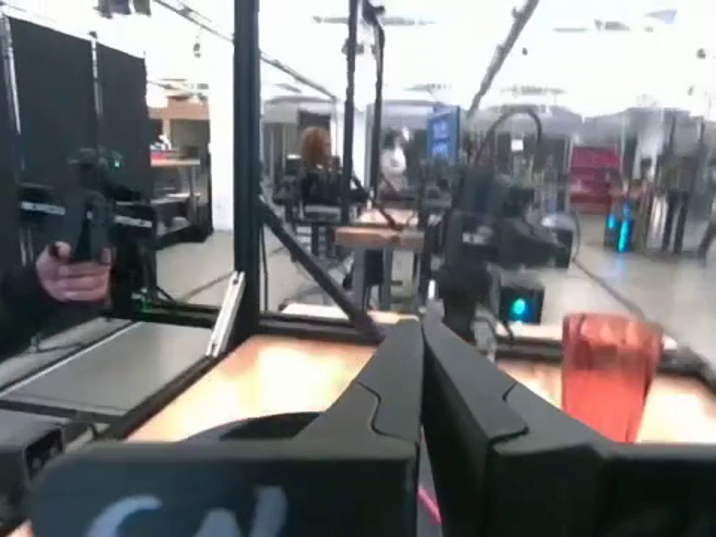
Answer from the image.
| farther from viewpoint point 114,136 vs point 688,79 | point 688,79 |
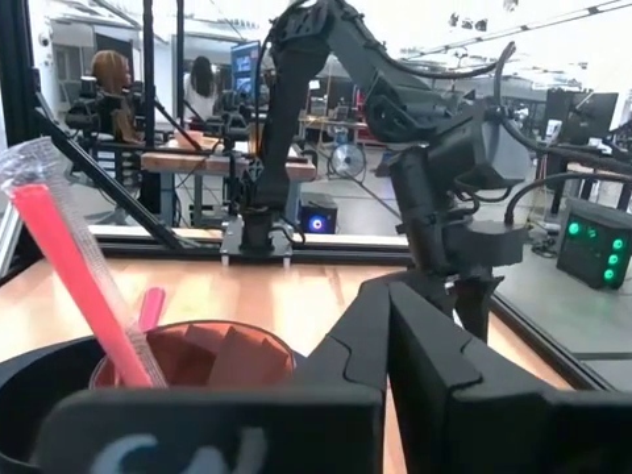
| farther from viewpoint point 148,178 vs point 414,437 | point 148,178 |
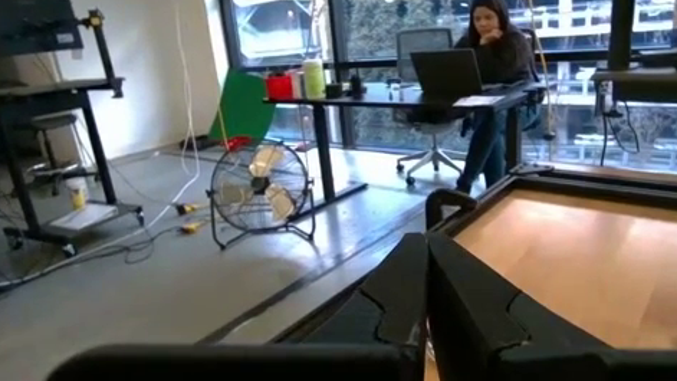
| farther from viewpoint point 367,233 vs point 213,39 | point 213,39 |
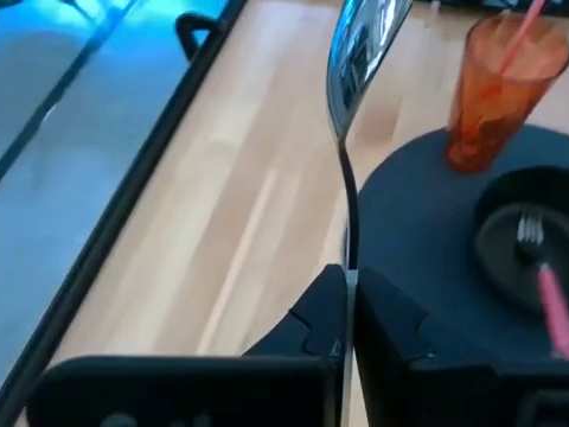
| farther from viewpoint point 306,198 vs point 240,89 | point 240,89 |
